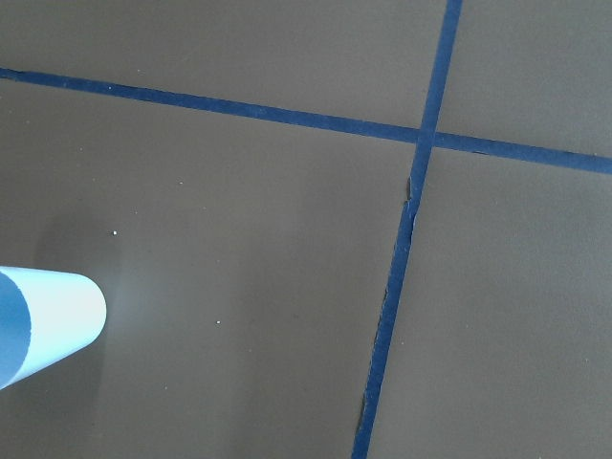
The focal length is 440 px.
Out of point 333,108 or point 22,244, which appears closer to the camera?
point 333,108

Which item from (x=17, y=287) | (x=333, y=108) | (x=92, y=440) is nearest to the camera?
(x=17, y=287)

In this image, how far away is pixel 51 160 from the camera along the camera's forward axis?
35.7cm

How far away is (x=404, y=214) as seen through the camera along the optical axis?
302mm

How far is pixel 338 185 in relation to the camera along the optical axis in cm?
31.1

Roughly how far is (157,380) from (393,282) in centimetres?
18.9

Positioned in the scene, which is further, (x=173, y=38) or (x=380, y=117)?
(x=173, y=38)

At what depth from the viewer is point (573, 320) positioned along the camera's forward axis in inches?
11.00

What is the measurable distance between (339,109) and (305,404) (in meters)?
0.209

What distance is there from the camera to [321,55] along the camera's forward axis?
1.042 ft

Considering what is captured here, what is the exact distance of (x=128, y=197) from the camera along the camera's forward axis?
1.121 feet

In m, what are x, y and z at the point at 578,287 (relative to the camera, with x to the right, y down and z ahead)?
(0.172, 0.038, 0.280)

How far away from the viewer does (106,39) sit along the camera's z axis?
0.352 metres

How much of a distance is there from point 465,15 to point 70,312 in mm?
332

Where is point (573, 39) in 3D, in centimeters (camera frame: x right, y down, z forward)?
(17.3, -12.3, 28.6)

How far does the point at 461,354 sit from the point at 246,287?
0.154 metres

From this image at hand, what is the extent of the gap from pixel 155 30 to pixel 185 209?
0.143 metres

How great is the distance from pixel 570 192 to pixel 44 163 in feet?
1.279

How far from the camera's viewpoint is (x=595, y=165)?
28.1 centimetres

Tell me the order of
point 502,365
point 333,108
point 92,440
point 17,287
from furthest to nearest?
point 92,440 → point 333,108 → point 502,365 → point 17,287

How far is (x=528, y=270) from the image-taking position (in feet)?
0.937

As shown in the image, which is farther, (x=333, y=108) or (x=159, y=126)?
(x=159, y=126)

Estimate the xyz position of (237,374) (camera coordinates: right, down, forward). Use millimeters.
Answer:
(-50, 106, 319)
